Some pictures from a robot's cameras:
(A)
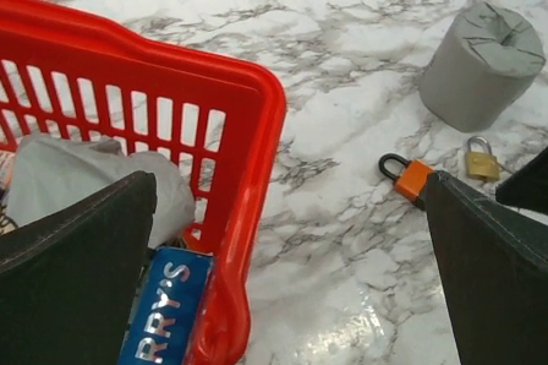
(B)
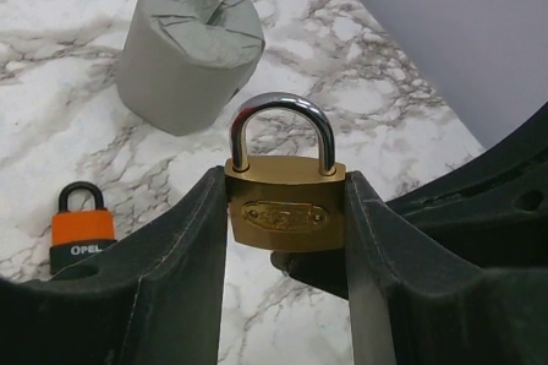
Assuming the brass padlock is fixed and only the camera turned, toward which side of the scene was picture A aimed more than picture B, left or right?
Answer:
left
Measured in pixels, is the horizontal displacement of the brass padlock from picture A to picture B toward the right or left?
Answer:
left
